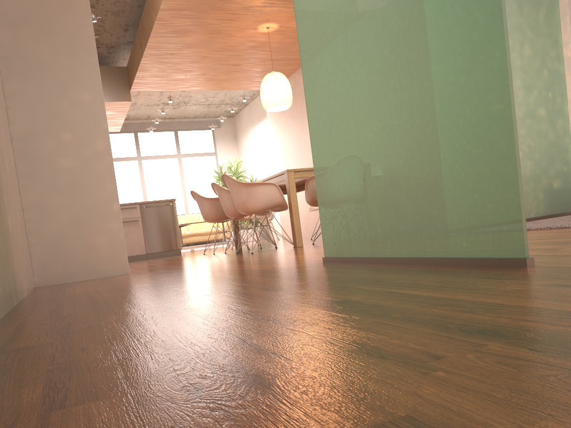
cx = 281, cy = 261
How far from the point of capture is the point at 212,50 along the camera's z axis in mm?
6861

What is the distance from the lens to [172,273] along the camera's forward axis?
3.45 m

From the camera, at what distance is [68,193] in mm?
3940

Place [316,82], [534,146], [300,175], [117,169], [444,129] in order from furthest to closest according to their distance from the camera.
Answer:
[117,169], [300,175], [534,146], [316,82], [444,129]

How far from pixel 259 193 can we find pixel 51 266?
2105 millimetres

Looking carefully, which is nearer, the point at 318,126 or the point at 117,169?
the point at 318,126

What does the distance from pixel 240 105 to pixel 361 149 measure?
10.7 metres

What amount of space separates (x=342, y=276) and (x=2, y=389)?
1.30m

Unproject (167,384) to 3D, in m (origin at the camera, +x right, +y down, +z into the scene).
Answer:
(-0.17, 0.19, 0.74)

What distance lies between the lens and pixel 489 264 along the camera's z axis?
5.38 feet

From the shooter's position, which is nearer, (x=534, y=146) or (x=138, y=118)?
(x=534, y=146)

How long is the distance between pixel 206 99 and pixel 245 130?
1652 millimetres

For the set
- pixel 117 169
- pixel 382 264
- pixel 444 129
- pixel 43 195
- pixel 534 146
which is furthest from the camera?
pixel 117 169

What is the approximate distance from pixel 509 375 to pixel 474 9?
4.54 ft

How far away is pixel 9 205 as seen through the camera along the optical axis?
2927 millimetres

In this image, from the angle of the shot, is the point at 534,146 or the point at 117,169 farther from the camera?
the point at 117,169

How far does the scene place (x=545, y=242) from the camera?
2250 millimetres

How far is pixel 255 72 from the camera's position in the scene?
8001mm

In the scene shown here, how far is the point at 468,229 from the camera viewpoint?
67.6 inches

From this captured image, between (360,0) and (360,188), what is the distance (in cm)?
80

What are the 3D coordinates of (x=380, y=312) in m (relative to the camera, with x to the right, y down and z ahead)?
(0.22, 0.11, 1.09)

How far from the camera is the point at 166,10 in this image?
5.50m

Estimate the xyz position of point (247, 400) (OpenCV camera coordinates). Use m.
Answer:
(-0.04, 0.18, 0.63)
